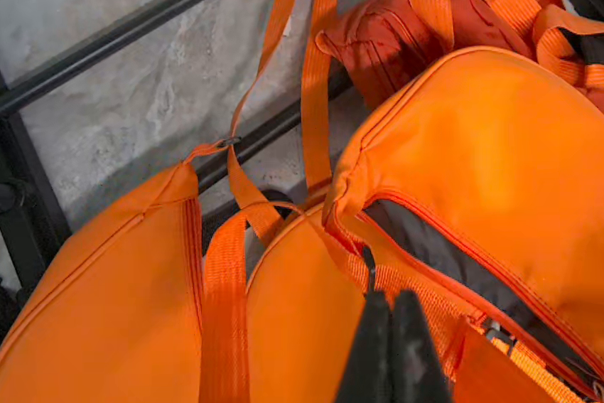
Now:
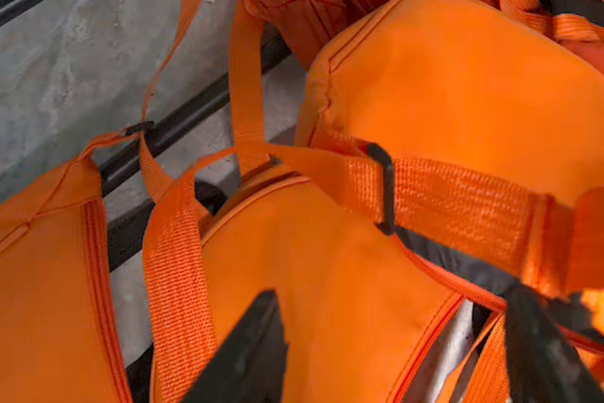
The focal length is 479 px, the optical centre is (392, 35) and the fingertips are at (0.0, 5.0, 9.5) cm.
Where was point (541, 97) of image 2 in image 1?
[561, 155]
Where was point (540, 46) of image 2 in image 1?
[566, 106]
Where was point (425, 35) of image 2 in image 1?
[461, 98]
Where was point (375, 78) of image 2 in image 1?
[410, 138]
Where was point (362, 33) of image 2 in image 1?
[403, 99]
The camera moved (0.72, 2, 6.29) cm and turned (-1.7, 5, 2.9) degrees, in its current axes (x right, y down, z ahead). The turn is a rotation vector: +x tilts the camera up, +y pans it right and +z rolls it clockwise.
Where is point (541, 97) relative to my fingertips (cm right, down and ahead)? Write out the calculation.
Match in image 1: (561, 155)
Lens distortion: small, but non-square pixels can throw off triangulation
Depth: about 24.3 cm
Right of the camera: about 7.6 cm
Down from the camera: about 2.9 cm
From the fingertips = (right, down, depth) - fingertips = (7.6, 2.9, 24.3) - (0.0, 5.0, 9.5) = (7.6, -2.1, 14.8) cm
Between the fingers? no
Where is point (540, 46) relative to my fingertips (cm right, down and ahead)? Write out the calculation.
Match in image 1: (566, 106)
Lens distortion: small, but non-square pixels can throw off triangulation
Depth: about 25.2 cm
Right of the camera = (x - centre x) * depth / focal length = (540 - 392) * 25.2 / 479 = 7.8 cm
Down from the camera = (y - centre y) * depth / focal length = (46 - 35) * 25.2 / 479 = 0.6 cm
From the fingertips = (right, down, depth) - fingertips = (7.8, 0.6, 25.2) - (0.0, 5.0, 9.5) = (7.8, -4.4, 15.7) cm
Between the fingers? no
